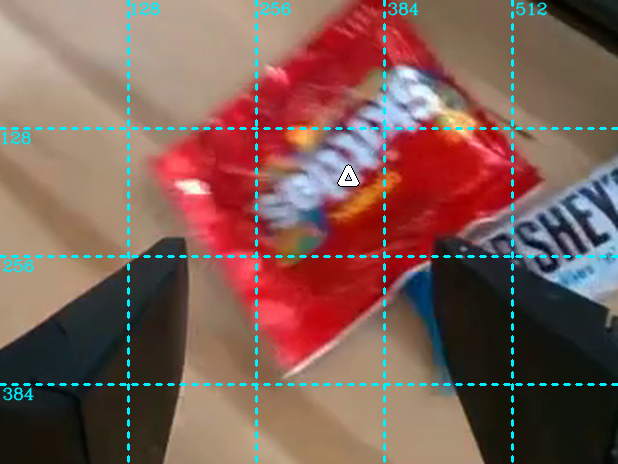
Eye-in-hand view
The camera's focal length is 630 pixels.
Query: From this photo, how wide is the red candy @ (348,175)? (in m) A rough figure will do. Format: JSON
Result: {"estimate_m": 0.08}
